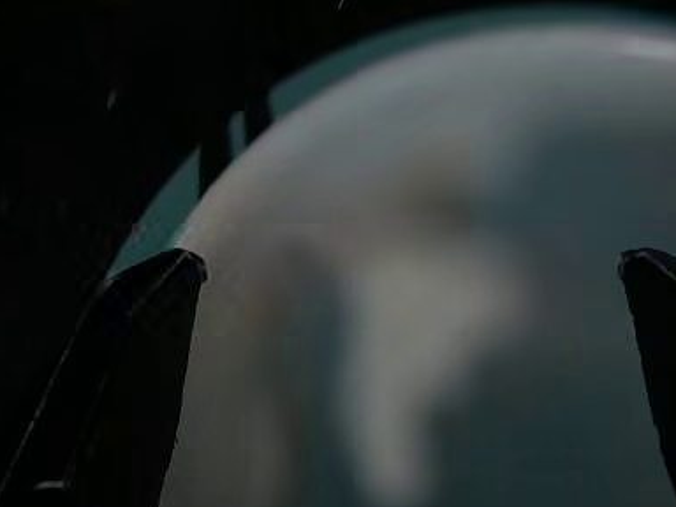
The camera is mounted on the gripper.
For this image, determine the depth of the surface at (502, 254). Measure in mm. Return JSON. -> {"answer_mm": 157}
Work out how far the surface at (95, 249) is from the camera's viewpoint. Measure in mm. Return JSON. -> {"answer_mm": 219}
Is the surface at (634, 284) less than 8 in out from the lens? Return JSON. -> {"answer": true}
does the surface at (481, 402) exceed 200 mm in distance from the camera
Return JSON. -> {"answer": false}
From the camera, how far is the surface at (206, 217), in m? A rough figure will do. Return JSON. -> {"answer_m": 0.13}
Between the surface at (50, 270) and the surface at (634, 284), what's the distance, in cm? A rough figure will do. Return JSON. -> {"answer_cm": 17}
